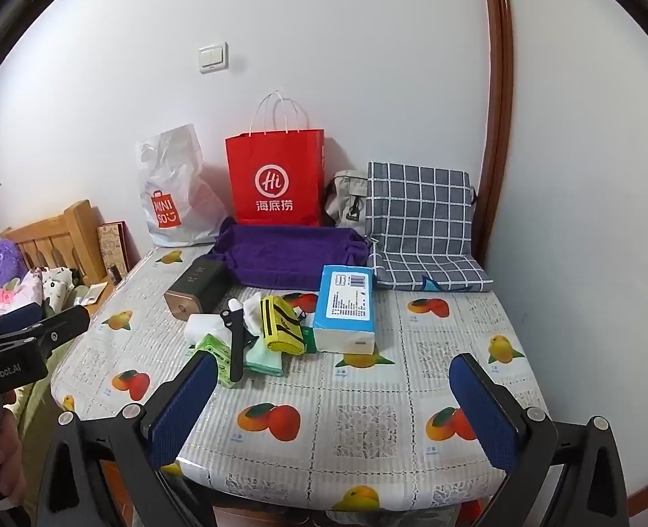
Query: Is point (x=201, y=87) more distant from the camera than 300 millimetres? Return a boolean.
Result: True
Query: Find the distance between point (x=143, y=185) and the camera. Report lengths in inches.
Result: 23.2
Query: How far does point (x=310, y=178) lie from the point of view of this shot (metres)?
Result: 0.640
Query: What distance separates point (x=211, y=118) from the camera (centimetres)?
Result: 67.6
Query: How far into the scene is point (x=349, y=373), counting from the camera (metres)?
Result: 0.372
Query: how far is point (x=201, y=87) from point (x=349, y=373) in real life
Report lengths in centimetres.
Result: 82.6
